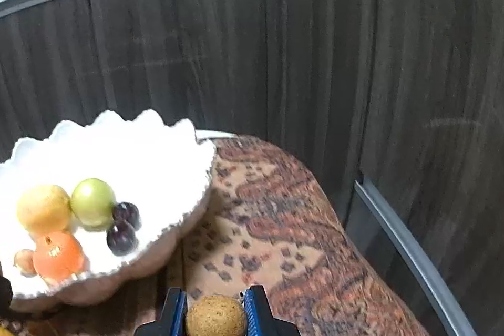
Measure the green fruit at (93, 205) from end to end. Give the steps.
Physical size ≈ 5.1 cm
Edges: (93, 178), (93, 231)
Size in pixels = 231 - 178 = 53 px
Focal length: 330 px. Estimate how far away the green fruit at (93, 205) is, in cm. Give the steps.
Depth = focal length × physical size / size in pixels = 330 × 5.1 / 53 = 31.8 cm
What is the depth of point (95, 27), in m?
0.614
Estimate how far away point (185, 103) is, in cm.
76.0
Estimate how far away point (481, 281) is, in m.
0.222
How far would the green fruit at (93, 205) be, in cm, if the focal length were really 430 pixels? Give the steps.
Depth = focal length × physical size / size in pixels = 430 × 5.1 / 53 = 41.4 cm
